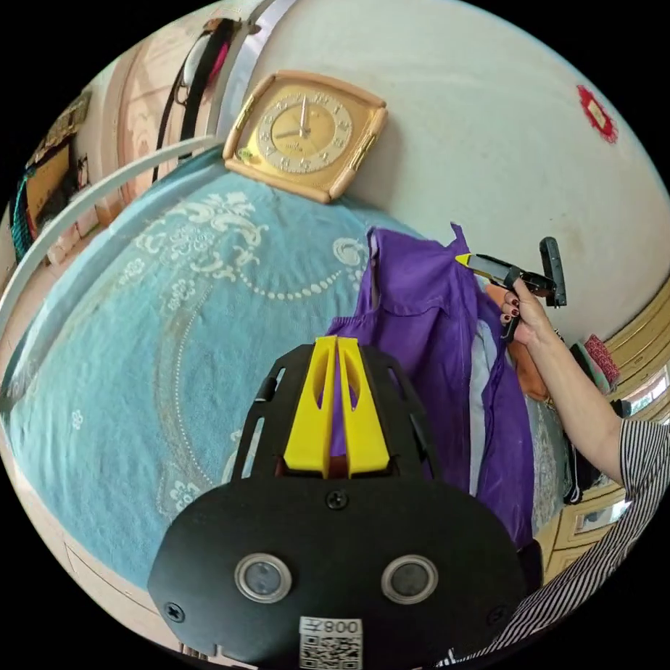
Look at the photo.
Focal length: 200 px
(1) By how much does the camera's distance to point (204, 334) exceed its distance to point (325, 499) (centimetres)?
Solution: 20.4 centimetres
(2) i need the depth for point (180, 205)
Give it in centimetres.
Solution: 34.1 centimetres
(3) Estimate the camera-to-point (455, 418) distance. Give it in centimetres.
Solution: 29.4 centimetres
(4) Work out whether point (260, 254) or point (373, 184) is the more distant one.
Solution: Point (373, 184)
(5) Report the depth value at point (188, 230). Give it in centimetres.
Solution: 32.0 centimetres
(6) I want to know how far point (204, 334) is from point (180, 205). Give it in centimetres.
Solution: 36.8 centimetres
